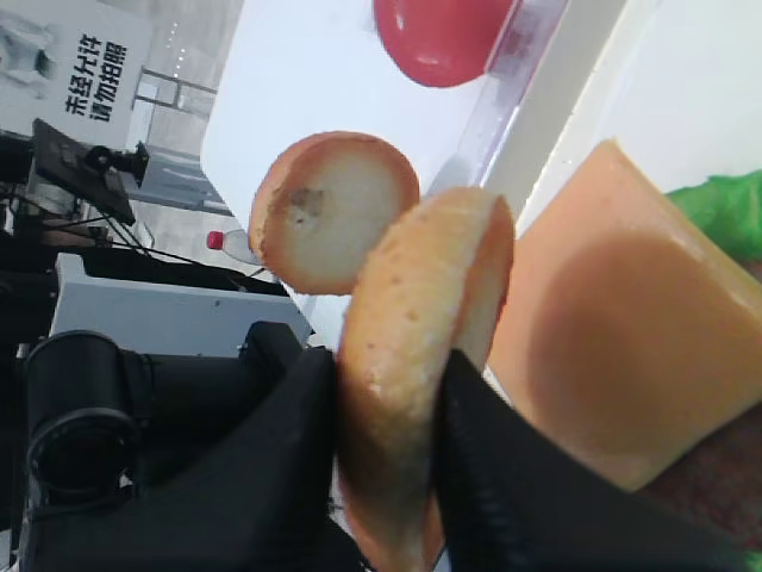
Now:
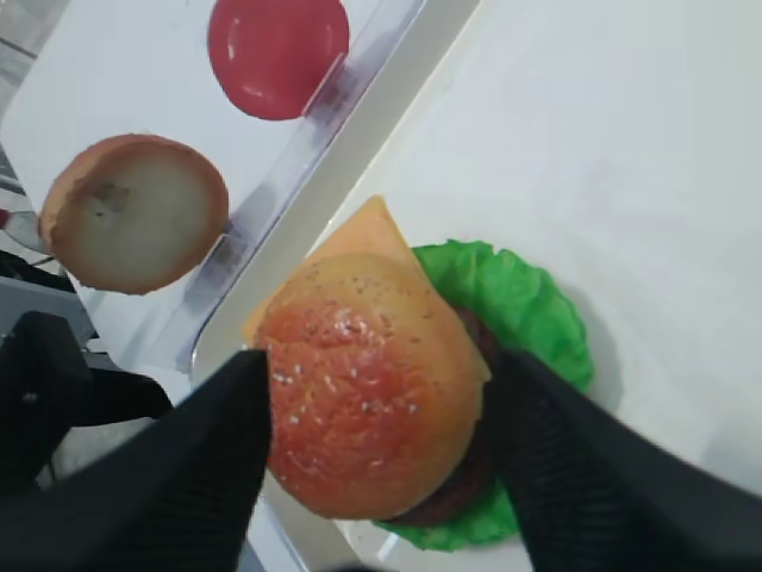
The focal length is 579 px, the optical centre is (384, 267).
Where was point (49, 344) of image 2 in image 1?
[275, 351]
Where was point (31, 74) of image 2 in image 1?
[216, 104]
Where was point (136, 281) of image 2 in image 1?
[341, 280]
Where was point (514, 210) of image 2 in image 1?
out of view
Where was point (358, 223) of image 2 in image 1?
[586, 178]
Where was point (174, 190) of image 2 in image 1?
[364, 183]
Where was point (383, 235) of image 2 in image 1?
[624, 186]
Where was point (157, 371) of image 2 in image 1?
hidden
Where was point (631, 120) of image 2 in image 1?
out of view
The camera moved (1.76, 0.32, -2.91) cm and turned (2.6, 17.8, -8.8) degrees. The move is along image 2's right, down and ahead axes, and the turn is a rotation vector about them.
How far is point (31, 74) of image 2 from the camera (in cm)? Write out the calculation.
Same point in image 1: (216, 104)
Lens distortion: small
Corrected for the turn = (216, 104) rotated by (-2.6, -17.8, 8.8) degrees = (30, 68)
Shift in y = 68 - 74 = -6 px, too small to triangulate
Depth: about 59.2 cm
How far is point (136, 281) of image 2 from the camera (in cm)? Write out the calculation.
Same point in image 1: (341, 280)
Lens distortion: small
Corrected for the turn = (341, 280) rotated by (-2.6, -17.8, 8.8) degrees = (146, 287)
Shift in x = 146 - 136 = 10 px
Pixels from centre = 146 - 384 = -238 px
Depth = (focal length * move right - pixels from centre * move ahead) / shift = (579 * 1.76 - (-238) * (-2.91)) / 10 = (1019.04 - 692.58) / 10 = 326.46 / 10 = 32.6 cm
